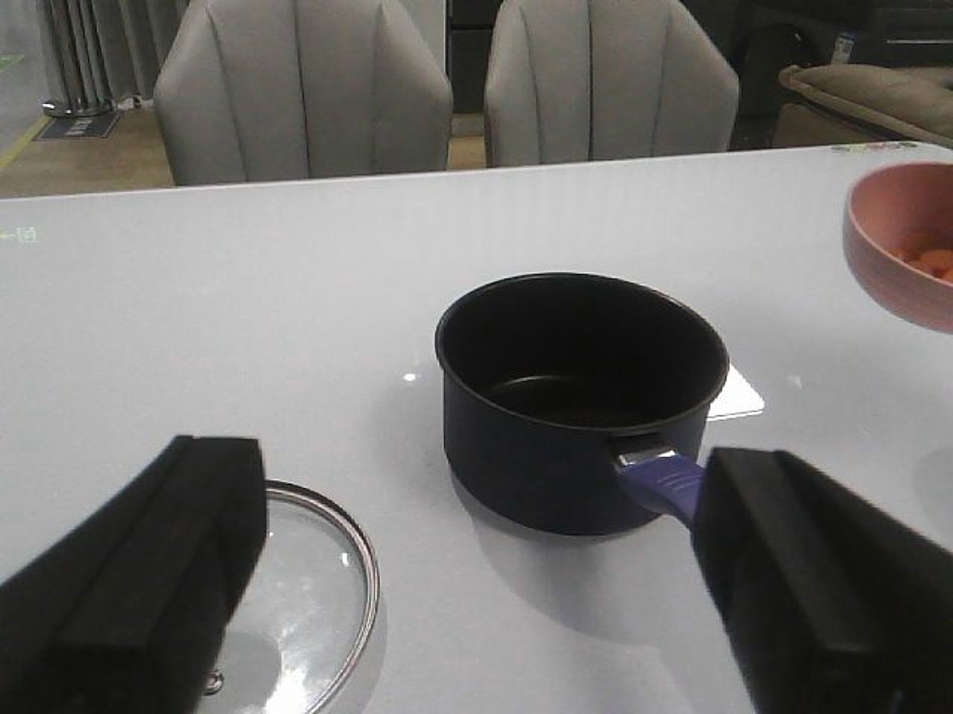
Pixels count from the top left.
(1) Report the depth value at the bowl at <898, 222>. Use m. Number only.
Solution: 0.467
(2) Report the depth value at the lid. Use m. Number only.
Solution: 0.366
(3) Report the depth value at the pot at <584, 380>. Use m. Number only.
Solution: 0.519
(4) How wide is the pot at <584, 380>, so I know how far to open the claw? Use m. Number only.
Solution: 0.146
